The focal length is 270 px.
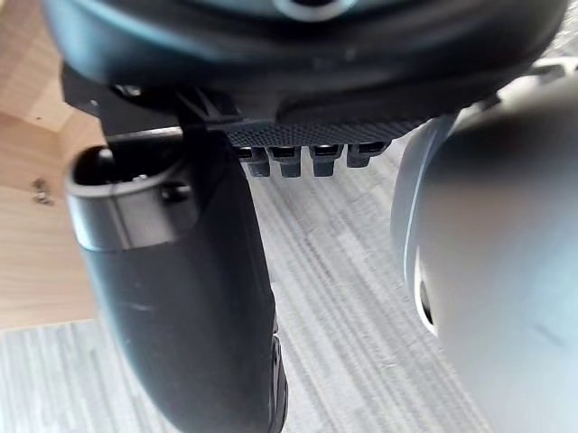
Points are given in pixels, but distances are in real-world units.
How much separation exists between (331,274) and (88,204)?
62.4cm

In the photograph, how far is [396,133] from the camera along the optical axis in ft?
0.24

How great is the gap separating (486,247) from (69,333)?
137.0 centimetres

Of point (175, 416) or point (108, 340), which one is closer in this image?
point (175, 416)

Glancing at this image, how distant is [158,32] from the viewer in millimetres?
38

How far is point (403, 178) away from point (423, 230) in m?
0.02

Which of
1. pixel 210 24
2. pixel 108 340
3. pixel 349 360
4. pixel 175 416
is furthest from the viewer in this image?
pixel 108 340

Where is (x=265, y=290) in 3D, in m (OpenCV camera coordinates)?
(-0.008, 0.019, 0.071)

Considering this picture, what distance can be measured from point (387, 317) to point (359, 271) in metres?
0.11

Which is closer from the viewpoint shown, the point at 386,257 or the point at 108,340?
the point at 386,257

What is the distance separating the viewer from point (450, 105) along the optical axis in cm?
5.3

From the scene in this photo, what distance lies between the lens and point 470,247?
0.267ft

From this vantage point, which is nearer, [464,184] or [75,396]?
[464,184]

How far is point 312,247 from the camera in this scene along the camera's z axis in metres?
0.67

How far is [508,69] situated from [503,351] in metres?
0.07

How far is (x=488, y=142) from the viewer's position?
7.9 centimetres

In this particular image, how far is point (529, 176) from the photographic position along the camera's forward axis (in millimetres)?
71

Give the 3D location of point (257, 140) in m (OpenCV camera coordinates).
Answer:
(-0.010, -0.021, 0.071)

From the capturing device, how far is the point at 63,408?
0.98 meters

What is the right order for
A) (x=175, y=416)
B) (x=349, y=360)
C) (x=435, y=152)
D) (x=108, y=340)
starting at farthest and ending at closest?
(x=108, y=340), (x=349, y=360), (x=435, y=152), (x=175, y=416)

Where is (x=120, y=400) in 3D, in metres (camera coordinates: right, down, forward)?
(-0.557, 0.580, 0.868)

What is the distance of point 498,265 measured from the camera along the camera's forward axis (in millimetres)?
76

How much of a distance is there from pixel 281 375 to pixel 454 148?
85 millimetres
